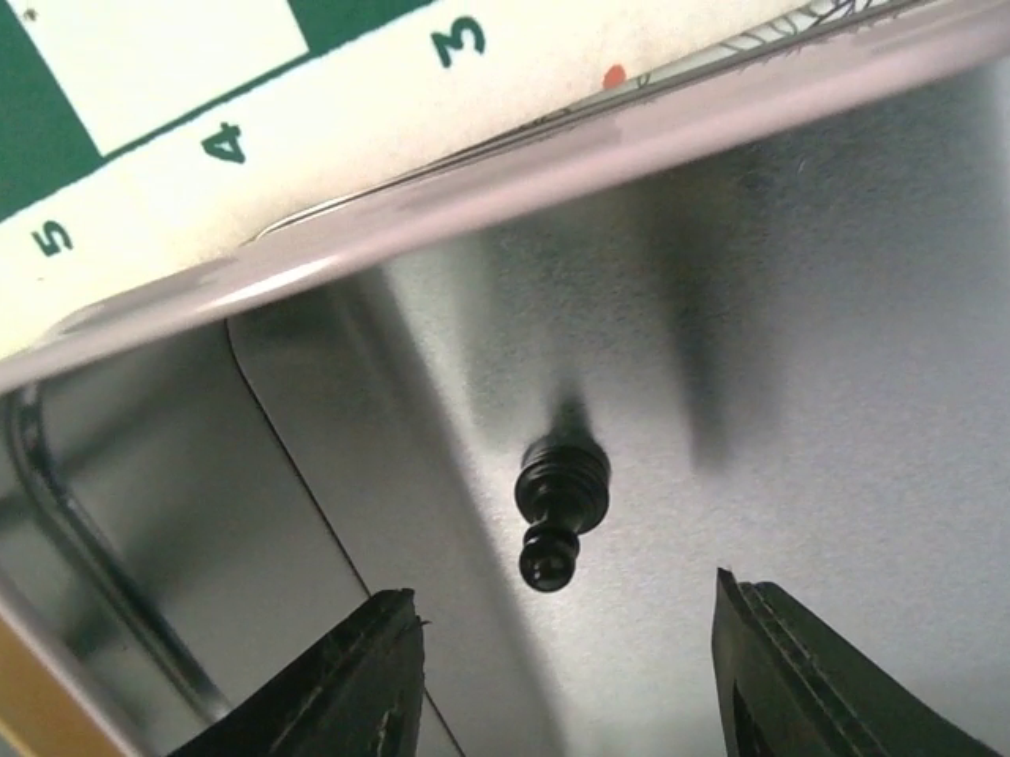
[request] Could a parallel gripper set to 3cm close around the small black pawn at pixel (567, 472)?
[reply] yep
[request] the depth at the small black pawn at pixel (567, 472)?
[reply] Its depth is about 11.1cm.
